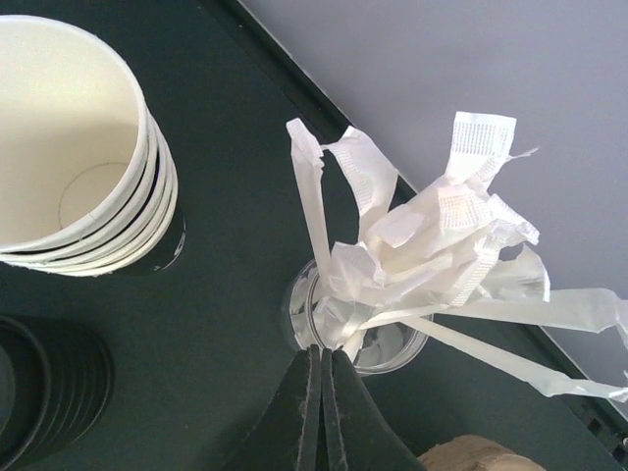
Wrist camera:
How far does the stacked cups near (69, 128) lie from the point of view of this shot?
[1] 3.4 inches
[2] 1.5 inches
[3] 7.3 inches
[3]
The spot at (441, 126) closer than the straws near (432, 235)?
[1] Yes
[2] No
[2]
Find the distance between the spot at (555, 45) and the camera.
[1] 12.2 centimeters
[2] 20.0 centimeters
[2]
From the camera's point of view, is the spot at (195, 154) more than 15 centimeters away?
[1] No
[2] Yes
[2]
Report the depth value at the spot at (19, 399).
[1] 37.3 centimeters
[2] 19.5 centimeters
[2]
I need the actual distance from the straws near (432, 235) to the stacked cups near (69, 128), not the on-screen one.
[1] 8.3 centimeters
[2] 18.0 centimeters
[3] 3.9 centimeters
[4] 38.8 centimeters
[2]
